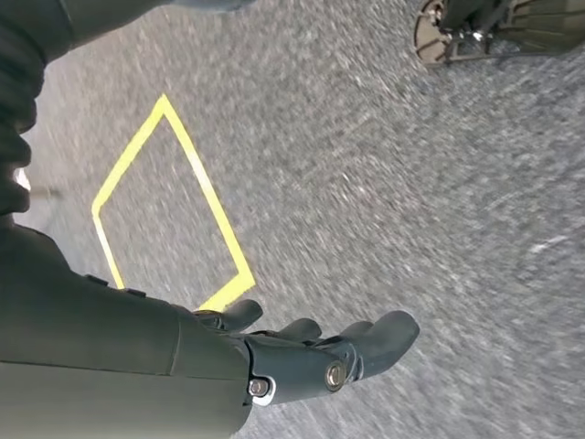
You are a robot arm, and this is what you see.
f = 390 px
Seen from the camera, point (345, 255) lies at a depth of 0.56 metres.
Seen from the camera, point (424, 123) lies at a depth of 0.48 metres.
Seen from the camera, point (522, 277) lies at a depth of 0.43 metres.
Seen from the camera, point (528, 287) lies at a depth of 0.43 metres.
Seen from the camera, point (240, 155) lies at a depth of 0.67 metres.
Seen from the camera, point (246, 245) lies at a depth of 0.67 metres.
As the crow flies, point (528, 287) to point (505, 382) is 0.11 metres.
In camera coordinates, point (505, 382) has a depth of 0.44 metres.
